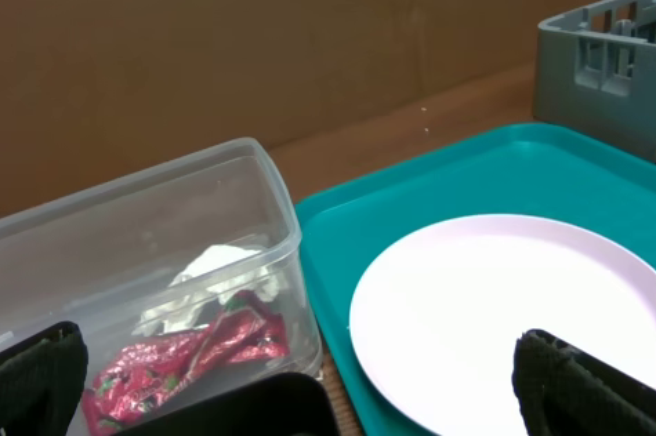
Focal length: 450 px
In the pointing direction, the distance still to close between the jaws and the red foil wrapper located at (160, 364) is 6 in.
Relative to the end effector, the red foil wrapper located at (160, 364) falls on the left.
